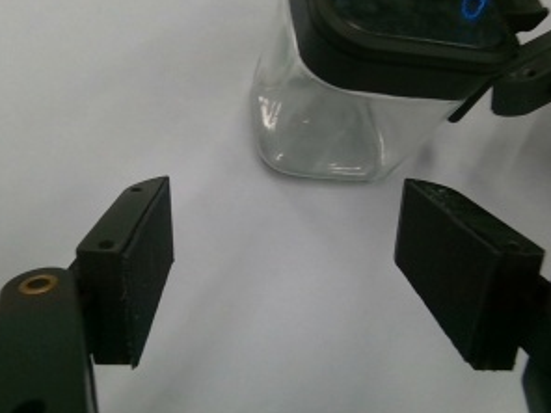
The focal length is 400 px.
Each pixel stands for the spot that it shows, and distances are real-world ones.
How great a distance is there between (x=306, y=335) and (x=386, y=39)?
112 millimetres

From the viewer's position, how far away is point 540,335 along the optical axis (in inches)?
2.79

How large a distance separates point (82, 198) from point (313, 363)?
0.115 m

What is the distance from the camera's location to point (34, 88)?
18.0 cm

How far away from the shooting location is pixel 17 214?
152 millimetres

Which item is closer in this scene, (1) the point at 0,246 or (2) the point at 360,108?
(1) the point at 0,246

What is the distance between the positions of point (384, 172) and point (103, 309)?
6.75 inches

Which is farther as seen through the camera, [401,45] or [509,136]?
[509,136]

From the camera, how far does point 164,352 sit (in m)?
0.145

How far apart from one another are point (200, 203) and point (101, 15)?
125 millimetres

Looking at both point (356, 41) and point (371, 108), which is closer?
point (356, 41)

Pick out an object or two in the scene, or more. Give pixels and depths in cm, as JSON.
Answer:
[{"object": "jar", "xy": [326, 125], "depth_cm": 18.7}]

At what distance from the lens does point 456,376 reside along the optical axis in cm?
17.4

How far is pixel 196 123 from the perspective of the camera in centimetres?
19.6

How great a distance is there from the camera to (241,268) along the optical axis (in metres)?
0.169

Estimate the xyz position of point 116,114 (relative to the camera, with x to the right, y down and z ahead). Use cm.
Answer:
(-7.6, -4.4, 18.6)

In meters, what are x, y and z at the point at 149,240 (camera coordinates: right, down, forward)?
(-0.026, 0.007, 0.082)

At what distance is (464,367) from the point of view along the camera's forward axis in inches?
6.97
